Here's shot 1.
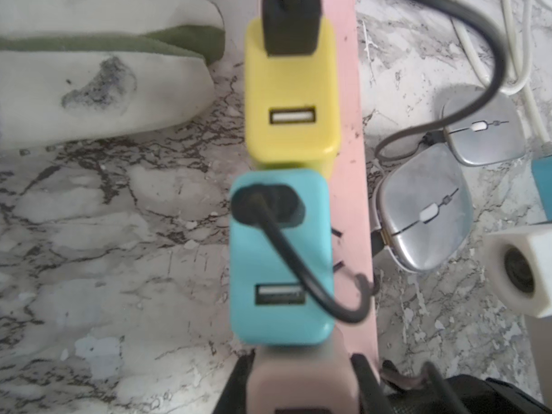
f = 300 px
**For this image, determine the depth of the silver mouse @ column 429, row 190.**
roughly 6.9 inches

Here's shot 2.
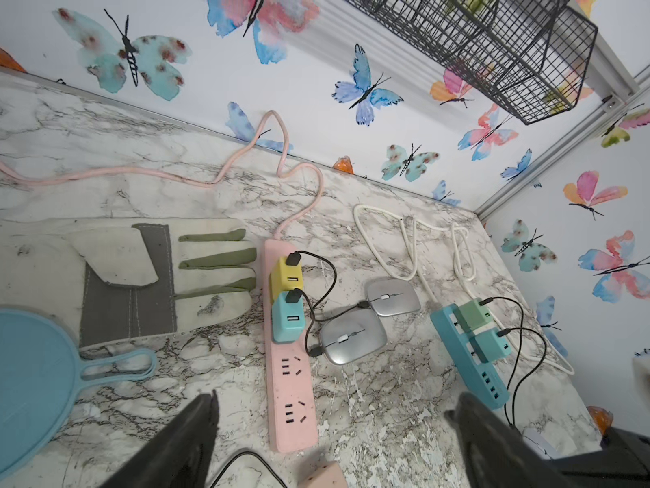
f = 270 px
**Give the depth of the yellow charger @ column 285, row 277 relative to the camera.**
roughly 11.8 inches

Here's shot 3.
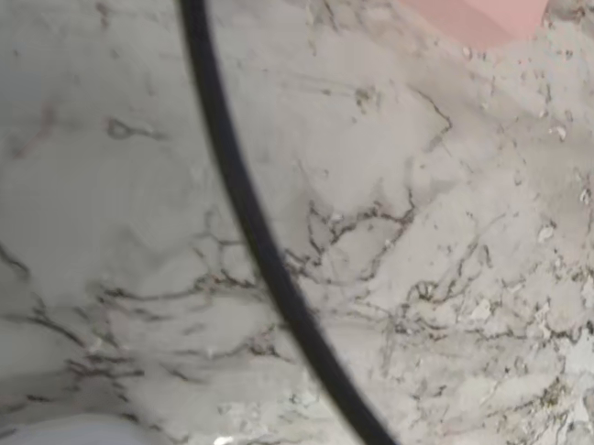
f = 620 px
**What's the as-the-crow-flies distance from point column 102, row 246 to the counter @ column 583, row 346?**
roughly 6.0 inches

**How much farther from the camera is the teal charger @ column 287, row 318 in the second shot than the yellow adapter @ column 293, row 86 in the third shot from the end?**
7.8 inches

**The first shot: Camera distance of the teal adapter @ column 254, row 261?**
roughly 2.9 inches

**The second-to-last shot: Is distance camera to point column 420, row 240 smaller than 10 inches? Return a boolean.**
false

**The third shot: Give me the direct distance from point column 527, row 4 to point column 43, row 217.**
roughly 5.0 inches

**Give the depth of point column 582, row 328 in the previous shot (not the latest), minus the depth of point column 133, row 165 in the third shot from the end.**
19.8 inches

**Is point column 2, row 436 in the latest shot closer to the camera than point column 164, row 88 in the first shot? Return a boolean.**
false

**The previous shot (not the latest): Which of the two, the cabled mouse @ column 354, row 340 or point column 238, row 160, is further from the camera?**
point column 238, row 160

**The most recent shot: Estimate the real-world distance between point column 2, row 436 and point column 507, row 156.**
roughly 5.6 inches

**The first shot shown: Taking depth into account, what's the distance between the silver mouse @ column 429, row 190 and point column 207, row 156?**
roughly 5.0 inches

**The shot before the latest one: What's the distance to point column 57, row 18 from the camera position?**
roughly 13.9 inches

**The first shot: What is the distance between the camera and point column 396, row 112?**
roughly 8.5 inches

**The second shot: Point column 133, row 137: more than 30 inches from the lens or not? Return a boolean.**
false

